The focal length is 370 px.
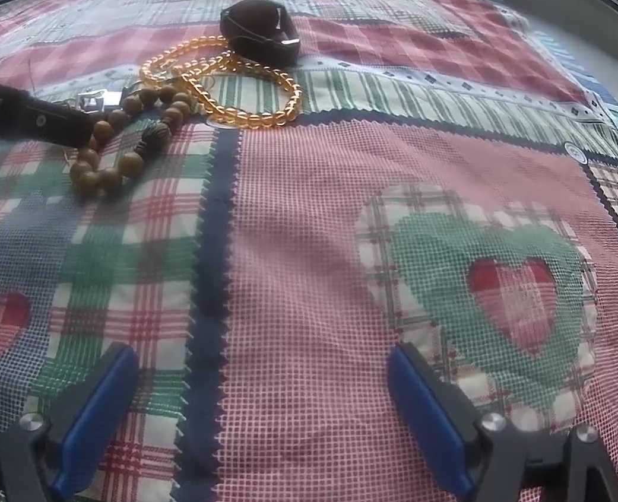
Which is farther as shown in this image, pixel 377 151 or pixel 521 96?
pixel 521 96

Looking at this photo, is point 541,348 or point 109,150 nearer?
point 541,348

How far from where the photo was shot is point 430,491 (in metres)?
0.09

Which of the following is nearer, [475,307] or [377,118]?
[475,307]

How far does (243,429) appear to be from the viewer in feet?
0.32

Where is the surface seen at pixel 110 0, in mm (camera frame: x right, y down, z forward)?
(-239, -320, 329)

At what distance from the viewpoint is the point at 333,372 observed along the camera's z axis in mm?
110

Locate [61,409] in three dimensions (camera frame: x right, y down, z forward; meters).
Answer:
(-0.058, 0.040, 0.067)

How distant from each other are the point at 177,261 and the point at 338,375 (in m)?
0.07

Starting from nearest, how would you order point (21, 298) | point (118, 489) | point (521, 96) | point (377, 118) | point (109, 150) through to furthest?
1. point (118, 489)
2. point (21, 298)
3. point (109, 150)
4. point (377, 118)
5. point (521, 96)

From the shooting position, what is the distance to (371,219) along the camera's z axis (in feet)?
0.48

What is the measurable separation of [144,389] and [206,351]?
0.95 inches

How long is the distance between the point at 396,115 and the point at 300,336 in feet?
0.47

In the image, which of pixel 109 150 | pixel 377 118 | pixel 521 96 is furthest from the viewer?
pixel 521 96

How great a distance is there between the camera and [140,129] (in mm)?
168

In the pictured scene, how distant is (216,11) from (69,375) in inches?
13.23

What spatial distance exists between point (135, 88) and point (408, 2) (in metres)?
0.36

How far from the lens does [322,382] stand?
108mm

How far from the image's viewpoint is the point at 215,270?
0.413 ft

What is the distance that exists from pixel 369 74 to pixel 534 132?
0.421 feet

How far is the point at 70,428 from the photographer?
0.06m

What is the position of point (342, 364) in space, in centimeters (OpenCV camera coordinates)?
(1.1, 3.6, 11.2)

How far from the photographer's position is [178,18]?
0.917ft
